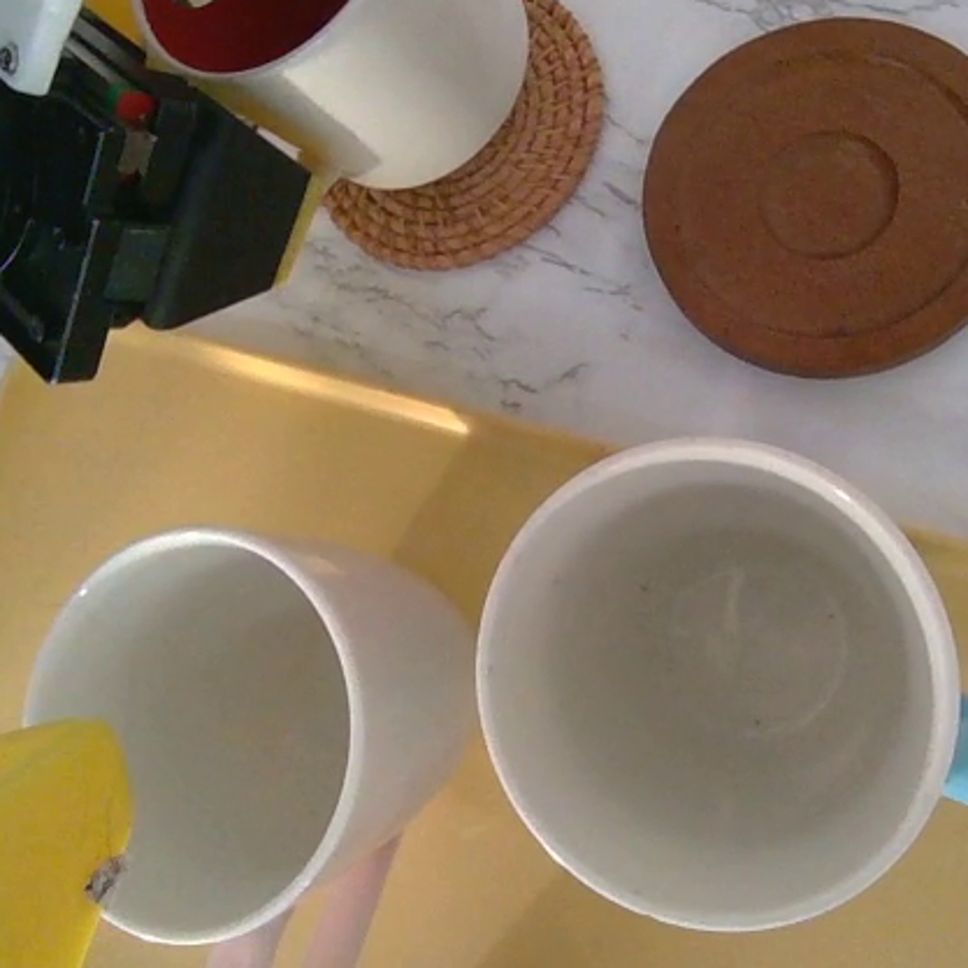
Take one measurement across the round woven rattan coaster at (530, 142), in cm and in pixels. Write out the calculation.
Physical span: about 9.9 cm
Opposite edges: (389, 262), (588, 41)
Apparent span = sqrt((588 - 389)^2 + (262 - 41)^2) = 297 px
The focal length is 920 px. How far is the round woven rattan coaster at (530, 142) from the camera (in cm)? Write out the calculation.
Distance = focal length * physical span / apparent span = 920 * 9.9 / 297 = 30.7 cm
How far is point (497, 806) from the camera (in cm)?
26.5
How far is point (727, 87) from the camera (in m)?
0.280
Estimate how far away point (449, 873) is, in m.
0.265
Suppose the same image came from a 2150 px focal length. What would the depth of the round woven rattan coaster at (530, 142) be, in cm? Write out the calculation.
Distance = focal length * physical span / apparent span = 2150 * 9.9 / 297 = 71.7 cm
